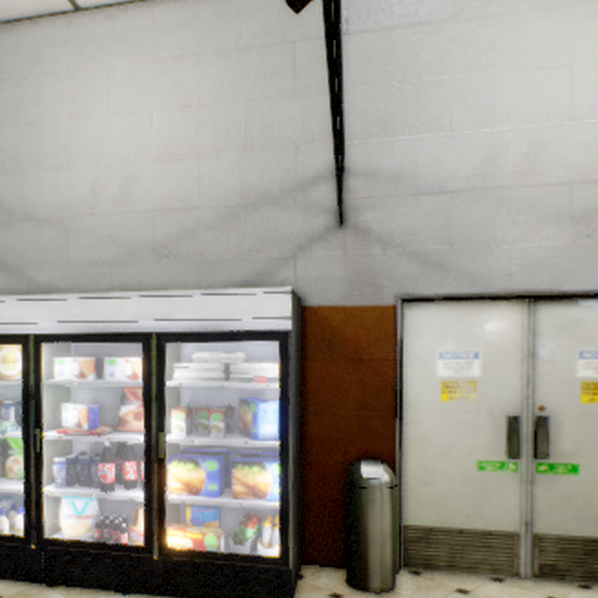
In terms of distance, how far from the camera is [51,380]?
4.53 metres

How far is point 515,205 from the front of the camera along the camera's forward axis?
5.04 metres

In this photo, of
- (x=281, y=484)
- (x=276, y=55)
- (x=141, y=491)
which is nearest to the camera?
(x=281, y=484)

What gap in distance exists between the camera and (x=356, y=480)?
4.51 meters

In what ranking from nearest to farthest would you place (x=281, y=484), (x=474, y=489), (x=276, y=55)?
(x=281, y=484) < (x=474, y=489) < (x=276, y=55)

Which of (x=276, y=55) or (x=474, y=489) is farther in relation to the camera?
(x=276, y=55)

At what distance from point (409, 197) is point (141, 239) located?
2.32 meters

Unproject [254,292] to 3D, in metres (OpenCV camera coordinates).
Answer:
(-0.34, -0.03, 4.18)

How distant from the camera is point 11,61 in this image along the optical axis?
5.52 m

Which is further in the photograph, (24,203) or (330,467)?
(24,203)

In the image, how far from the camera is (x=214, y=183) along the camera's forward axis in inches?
207

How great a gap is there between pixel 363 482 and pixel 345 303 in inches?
58.4

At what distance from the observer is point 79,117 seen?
5409mm

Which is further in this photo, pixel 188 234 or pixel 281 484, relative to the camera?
pixel 188 234

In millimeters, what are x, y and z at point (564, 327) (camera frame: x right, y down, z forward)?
(2024, 262, 5004)

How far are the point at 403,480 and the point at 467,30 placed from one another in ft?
12.0

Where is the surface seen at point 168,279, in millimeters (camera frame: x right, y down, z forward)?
(-1196, -160, 5207)

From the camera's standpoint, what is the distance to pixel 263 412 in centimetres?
422

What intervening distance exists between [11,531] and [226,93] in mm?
4218

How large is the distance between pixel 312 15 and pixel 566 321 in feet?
10.7

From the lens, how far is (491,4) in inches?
204

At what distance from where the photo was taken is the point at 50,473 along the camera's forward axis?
4464 millimetres

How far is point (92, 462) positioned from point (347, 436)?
7.09 ft
